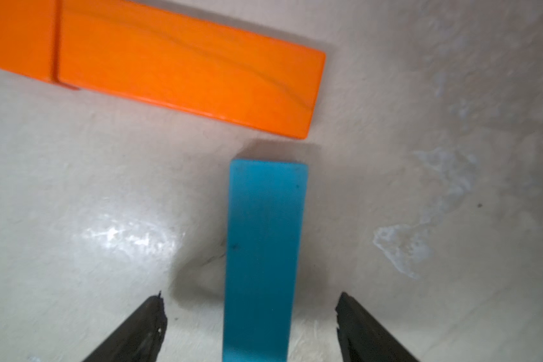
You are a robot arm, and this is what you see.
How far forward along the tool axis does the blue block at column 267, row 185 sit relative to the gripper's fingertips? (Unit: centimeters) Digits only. 1.2
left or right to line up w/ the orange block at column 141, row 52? left
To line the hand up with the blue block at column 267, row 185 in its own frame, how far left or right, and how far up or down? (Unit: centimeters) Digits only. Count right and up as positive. [0.6, 5.3]
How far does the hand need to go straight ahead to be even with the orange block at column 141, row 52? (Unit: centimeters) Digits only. 2.4
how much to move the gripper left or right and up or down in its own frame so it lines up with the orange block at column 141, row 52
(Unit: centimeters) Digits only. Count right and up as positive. [-3.9, 9.4]
